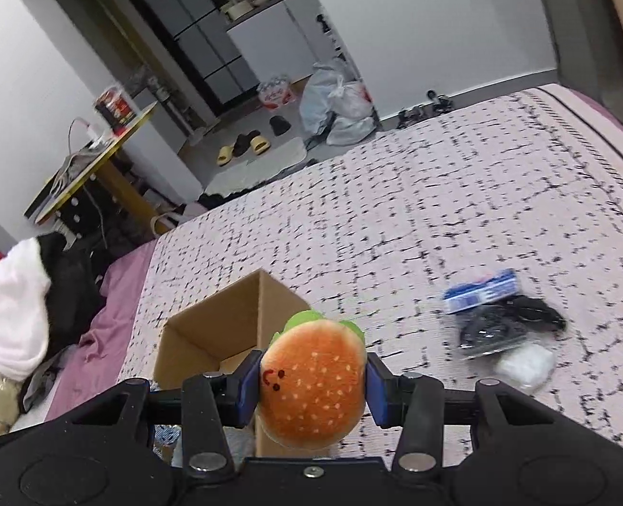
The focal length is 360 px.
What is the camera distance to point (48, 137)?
144.4 centimetres

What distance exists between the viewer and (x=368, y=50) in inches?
50.88

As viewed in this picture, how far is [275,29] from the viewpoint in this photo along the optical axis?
223.3 cm

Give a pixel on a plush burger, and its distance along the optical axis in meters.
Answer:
(313,384), 0.111 meters

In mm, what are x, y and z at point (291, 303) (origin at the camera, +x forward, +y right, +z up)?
(342, -19, -48)

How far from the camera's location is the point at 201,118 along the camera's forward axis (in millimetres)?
3135

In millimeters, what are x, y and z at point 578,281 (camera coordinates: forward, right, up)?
(278, 262, -24)

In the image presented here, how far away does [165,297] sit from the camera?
0.623m

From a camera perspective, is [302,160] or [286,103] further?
[286,103]

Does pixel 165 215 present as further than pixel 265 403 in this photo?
Yes

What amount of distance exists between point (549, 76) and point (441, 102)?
23.63 inches

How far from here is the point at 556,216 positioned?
0.337 m

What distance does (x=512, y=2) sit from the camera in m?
1.025

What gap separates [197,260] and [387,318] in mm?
430

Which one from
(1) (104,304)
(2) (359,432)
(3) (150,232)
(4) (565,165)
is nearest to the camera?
(2) (359,432)

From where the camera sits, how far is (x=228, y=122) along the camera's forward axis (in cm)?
291.9

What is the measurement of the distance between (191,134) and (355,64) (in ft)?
7.215

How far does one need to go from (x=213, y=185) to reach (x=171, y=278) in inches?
58.91
